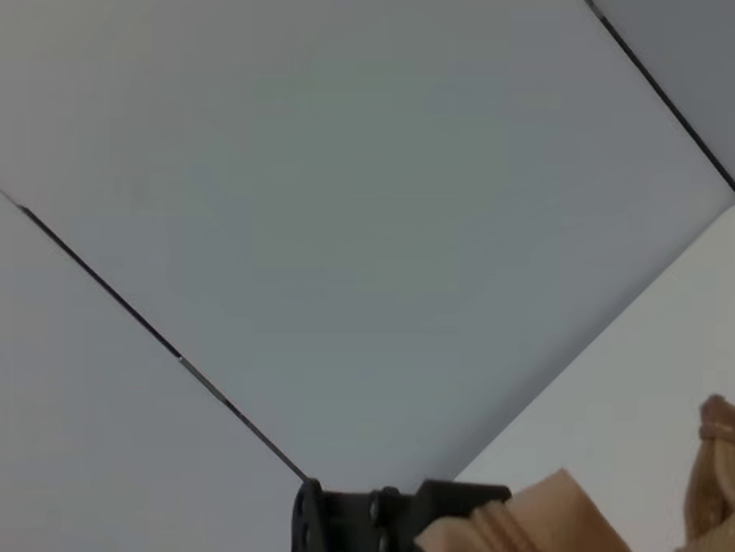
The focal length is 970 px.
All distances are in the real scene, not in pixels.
Q1. Can you estimate how far point [600, 15] is from point [570, 119]? Roughly is fine. Write numbers in words.
A1. eighty-three millimetres

Q2. What is the distance between the camera and point [618, 412]? Roughly is fine. Write numbers in words.
A2. six hundred seventy-five millimetres

Q3. What's the depth of point [600, 15] in this frame? Roughly is fine. Write numbers in words.
A3. seven hundred fifty millimetres

Q4. So how far away from us is point [283, 277] in this picture? Roughly is fine. Write numbers in words.
A4. seven hundred thirty-four millimetres

Q5. Find the distance between point [642, 66] and the camera. Roughly is fine. Write numbers in words.
A5. seven hundred sixty-two millimetres

Q6. Point [618, 412] and point [283, 277]: distance? Roughly is fine. Write numbers in words.
A6. two hundred sixty millimetres

